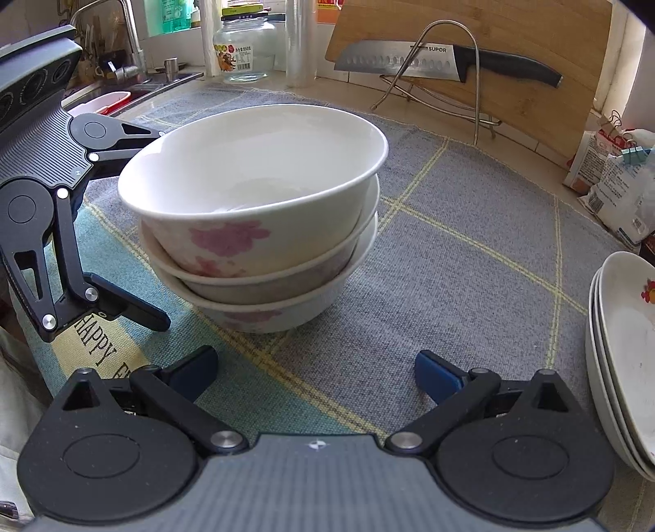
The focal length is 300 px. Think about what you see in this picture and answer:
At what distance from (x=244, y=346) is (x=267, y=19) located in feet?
1.921

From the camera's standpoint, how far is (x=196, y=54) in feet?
1.810

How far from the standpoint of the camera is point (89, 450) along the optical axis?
3.9cm

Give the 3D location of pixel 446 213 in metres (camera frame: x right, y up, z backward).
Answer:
(0.106, 0.054, -0.228)

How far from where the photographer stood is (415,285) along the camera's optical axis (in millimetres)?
182

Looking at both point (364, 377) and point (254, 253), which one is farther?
point (364, 377)

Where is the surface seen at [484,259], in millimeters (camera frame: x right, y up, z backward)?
(123, 15, -198)

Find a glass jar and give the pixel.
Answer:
(244,49)

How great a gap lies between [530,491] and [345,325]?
0.439ft

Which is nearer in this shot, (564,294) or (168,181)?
(168,181)

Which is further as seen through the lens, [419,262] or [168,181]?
[419,262]

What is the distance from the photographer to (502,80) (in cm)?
24.4

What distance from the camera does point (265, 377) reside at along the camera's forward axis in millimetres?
146

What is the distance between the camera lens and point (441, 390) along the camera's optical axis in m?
0.109

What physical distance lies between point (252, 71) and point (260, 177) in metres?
0.418

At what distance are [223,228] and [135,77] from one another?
778 mm

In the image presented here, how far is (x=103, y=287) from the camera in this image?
0.120 metres

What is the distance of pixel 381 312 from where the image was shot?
169 mm

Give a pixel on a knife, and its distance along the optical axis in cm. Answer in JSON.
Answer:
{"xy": [442, 61], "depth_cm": 27.1}
